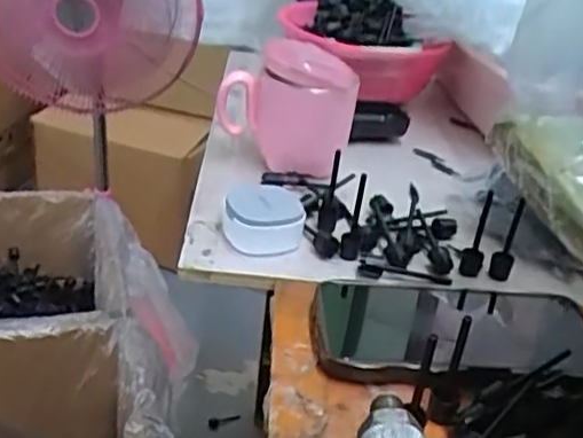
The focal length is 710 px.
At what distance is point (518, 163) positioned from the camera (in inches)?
13.34

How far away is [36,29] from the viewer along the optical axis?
1.022 metres

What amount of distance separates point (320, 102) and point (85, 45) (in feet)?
1.866

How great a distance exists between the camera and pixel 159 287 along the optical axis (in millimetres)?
1097

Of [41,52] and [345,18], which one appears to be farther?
[41,52]

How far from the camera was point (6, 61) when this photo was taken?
3.405ft

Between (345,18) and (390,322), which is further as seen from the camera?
(345,18)

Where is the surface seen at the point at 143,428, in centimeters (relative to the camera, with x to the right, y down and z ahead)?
(-14.2, 20.0, 67.4)

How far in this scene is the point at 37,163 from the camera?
1.741 m

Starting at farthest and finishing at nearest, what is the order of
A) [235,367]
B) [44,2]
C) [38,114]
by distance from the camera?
[38,114] > [235,367] > [44,2]

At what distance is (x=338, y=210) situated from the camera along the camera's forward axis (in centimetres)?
52.1

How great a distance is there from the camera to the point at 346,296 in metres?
0.516

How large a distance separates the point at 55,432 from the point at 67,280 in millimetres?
351

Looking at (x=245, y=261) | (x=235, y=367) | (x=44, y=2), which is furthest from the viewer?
(x=235, y=367)

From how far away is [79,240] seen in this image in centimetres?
107.3

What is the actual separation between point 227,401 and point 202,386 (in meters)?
0.069

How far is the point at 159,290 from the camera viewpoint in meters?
1.090

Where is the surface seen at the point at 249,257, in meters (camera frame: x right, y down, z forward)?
(-0.029, 0.026, 0.476)

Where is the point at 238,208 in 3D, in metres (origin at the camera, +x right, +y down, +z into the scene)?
(-0.036, -0.007, 0.483)

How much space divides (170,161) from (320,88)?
0.954 m

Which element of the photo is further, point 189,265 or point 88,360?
point 88,360

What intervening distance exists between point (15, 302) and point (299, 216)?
25.14 inches
